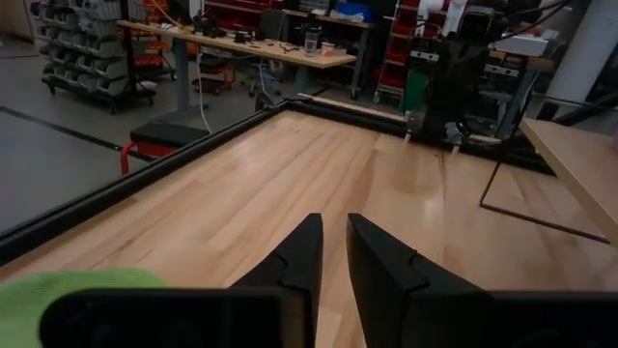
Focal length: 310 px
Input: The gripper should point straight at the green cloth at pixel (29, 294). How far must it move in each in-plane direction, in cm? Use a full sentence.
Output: In the plane perpendicular to the gripper's axis, the tool must move to align with the green cloth at pixel (29, 294) by 22.9 centimetres to the left and 11.2 centimetres down.
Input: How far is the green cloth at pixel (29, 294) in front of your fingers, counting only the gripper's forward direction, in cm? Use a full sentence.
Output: The approach-axis offset between the TCP and the green cloth at pixel (29, 294) is 9.7 centimetres.
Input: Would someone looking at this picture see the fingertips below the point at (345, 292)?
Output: No.
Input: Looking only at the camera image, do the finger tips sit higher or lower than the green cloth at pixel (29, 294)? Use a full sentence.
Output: The finger tips are higher in the camera image.
